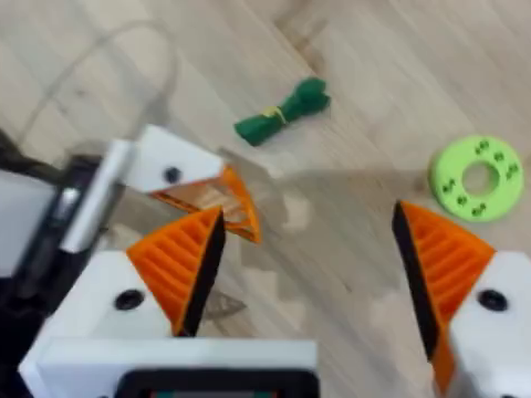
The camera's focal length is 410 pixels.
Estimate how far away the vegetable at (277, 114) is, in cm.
40.6
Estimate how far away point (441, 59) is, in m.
0.423
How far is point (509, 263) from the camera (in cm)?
13.3
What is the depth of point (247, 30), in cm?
42.3
